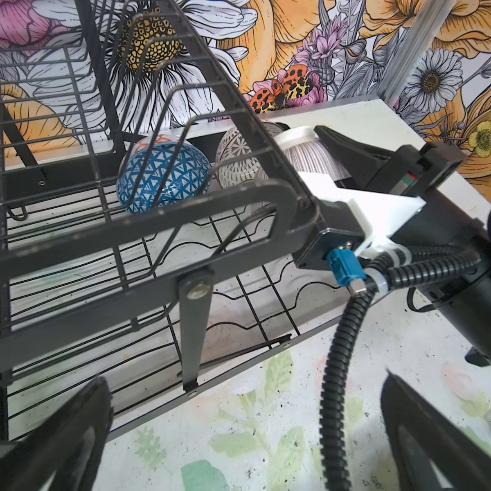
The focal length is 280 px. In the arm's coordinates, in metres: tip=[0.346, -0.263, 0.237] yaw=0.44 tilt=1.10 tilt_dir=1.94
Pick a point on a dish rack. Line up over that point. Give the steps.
Dish rack: at (124, 300)
Going straight down, the gripper lands at: (213, 431)
Gap right in the image ≈ -0.039 m
Gap up in the image ≈ 0.020 m
Image right, in the arm's axes = (cos(yaw), sin(yaw)) = (cos(0.44), sin(0.44)) = (0.905, 0.426)
Image up, in the arm's axes = (-sin(yaw), cos(yaw)) = (-0.426, 0.905)
Move = gap right · image right + gap up · image up = -0.039 · (0.905, 0.426) + 0.020 · (-0.426, 0.905) = (-0.044, 0.001) m
New position = tip + move = (0.346, -0.263) + (-0.044, 0.001) = (0.302, -0.262) m
Length of the move = √((-0.044)² + 0.001²) = 0.044 m
Lined up before the move (within 0.02 m)? 0.044 ≥ 0.02, so no
